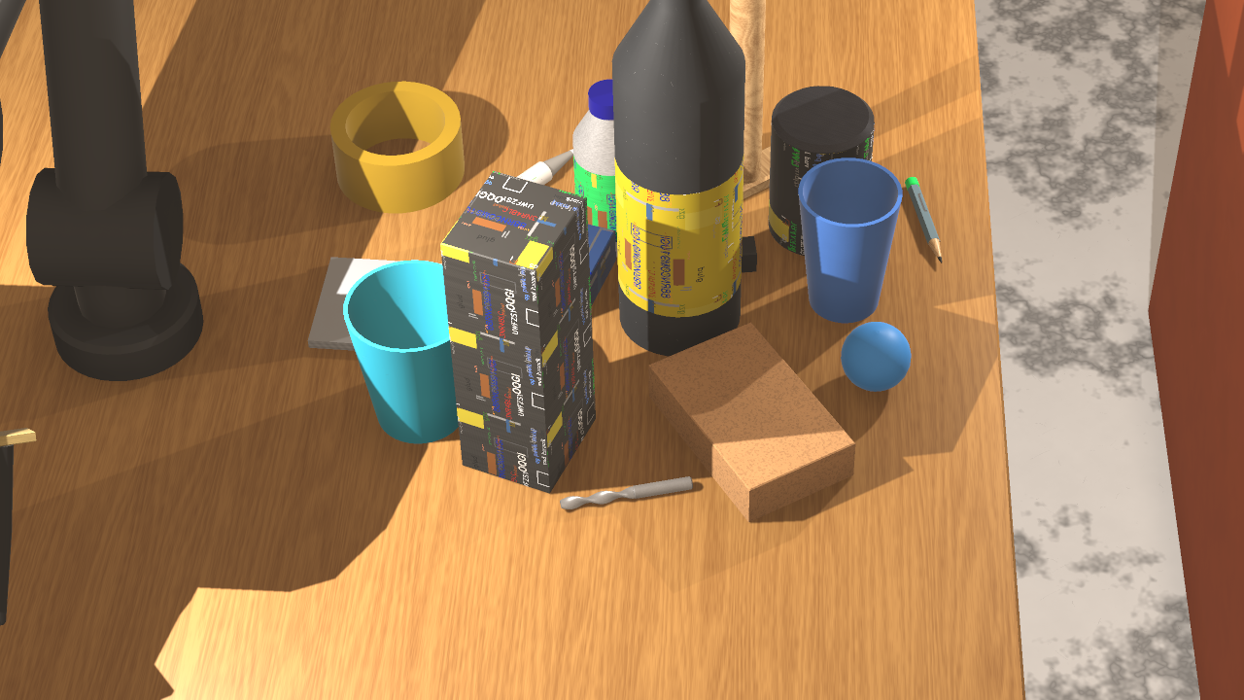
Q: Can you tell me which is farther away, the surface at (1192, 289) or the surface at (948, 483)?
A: The surface at (1192, 289)
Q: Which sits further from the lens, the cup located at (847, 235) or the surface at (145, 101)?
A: The surface at (145, 101)
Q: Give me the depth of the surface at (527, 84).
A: 6 ft
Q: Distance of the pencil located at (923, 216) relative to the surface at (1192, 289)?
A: 2 ft
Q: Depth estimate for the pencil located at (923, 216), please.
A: 6 ft
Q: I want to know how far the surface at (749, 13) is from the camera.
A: 6 ft
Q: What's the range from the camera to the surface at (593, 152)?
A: 6 ft
